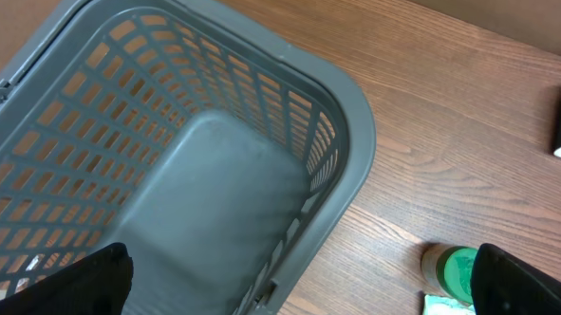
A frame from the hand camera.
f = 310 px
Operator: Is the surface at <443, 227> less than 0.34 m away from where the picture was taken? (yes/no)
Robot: No
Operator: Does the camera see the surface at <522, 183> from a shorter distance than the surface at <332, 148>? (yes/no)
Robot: No
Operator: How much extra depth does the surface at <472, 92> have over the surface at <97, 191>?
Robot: 0.083 m
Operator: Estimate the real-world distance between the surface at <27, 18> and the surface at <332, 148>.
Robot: 0.707 m
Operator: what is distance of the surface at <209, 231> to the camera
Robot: 0.476 m
